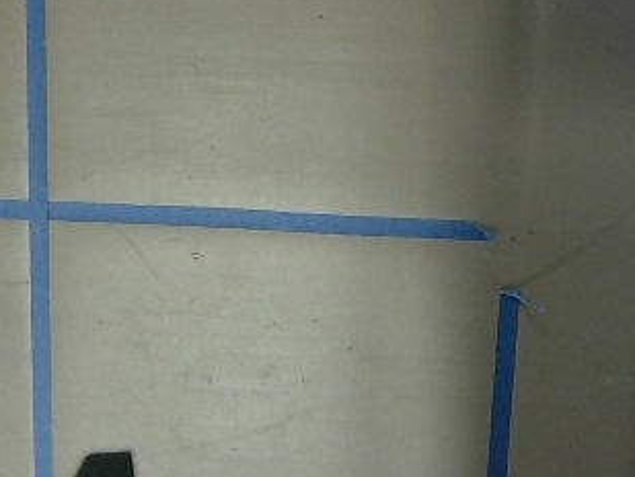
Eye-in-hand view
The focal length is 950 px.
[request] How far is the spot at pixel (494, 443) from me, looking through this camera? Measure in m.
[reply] roughly 0.491 metres
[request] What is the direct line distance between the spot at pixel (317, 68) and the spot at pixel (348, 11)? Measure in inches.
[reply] roughly 1.2 inches
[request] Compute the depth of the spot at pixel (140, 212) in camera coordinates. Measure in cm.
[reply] roughly 48.2 centimetres
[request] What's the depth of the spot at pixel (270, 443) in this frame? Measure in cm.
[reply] roughly 50.3 centimetres
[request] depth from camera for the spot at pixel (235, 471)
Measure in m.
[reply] roughly 0.509 metres
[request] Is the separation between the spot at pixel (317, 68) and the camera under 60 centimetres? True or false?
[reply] true
